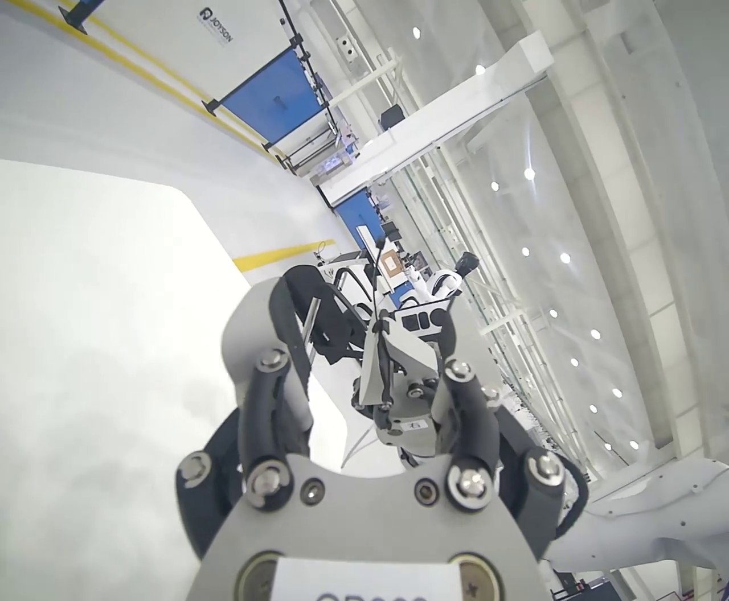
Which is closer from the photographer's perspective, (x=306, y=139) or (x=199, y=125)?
(x=199, y=125)

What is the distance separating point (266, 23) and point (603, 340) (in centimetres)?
583.0

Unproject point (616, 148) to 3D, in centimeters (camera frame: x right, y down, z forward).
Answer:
(262.2, -162.7, 270.8)

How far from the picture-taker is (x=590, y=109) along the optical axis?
257.0 cm

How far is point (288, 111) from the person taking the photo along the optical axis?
327.1cm

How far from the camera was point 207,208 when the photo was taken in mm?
1783

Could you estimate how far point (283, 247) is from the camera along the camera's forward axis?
266.7cm

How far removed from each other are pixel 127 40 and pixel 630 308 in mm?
5848

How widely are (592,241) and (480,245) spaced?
2.174m

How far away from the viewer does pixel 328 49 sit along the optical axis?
4.059 meters

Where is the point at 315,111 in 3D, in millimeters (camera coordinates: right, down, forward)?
(-744, -2533, 3566)

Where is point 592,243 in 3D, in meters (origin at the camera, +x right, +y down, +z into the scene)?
(3.064, -0.788, 3.662)

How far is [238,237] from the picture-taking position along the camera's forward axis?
1.971 meters

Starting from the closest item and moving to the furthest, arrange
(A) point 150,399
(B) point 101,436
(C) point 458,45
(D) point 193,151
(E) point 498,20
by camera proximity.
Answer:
(B) point 101,436
(A) point 150,399
(D) point 193,151
(E) point 498,20
(C) point 458,45

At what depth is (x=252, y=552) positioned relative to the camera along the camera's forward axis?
0.164 feet

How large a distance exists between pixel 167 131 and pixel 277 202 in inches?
58.47

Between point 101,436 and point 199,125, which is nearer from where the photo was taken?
point 101,436

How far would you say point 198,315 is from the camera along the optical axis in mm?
383

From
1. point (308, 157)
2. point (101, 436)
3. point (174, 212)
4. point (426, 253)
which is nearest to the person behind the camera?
point (101, 436)

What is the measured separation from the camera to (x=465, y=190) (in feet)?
17.463

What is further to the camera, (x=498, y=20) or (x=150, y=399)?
(x=498, y=20)

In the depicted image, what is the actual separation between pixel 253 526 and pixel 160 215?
500 millimetres

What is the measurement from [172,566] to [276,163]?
4.781 m
